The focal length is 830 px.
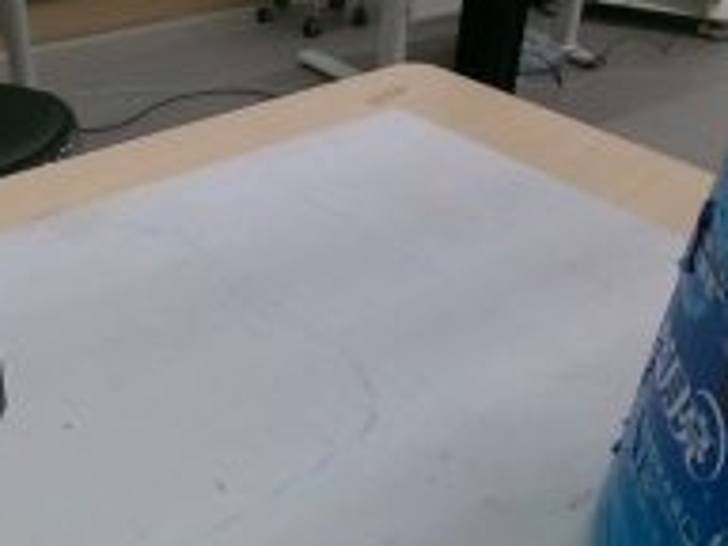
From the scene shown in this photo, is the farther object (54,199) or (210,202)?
(54,199)

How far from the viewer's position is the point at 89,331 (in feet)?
1.06

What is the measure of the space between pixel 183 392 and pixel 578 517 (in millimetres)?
140

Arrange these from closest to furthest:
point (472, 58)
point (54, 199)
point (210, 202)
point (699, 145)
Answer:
point (210, 202) → point (54, 199) → point (472, 58) → point (699, 145)

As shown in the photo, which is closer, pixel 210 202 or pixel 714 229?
pixel 714 229

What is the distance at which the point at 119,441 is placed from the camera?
27.6 centimetres

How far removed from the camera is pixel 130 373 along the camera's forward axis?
0.30 meters

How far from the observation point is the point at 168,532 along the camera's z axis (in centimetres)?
24.8

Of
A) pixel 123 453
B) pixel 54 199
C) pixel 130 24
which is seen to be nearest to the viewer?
pixel 123 453

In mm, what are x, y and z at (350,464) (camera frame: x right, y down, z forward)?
(-5, 64, 278)

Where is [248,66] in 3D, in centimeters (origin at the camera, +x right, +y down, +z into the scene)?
(-35.0, -61.8, 242.0)

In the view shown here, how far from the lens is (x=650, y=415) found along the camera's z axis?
223 mm

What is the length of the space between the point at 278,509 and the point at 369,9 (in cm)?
276.7

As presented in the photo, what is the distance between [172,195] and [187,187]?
0.039ft

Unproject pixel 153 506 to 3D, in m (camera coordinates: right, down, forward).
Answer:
(-0.066, 0.073, 0.255)

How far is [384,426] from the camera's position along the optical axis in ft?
0.96

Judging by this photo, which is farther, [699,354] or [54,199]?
[54,199]

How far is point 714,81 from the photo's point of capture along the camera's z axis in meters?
2.58

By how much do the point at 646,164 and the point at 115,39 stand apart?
7.618ft

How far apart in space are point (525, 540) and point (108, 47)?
2.51 meters

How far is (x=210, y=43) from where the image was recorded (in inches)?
100.94

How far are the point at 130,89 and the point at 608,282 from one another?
2054 mm

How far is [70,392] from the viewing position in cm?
29.3
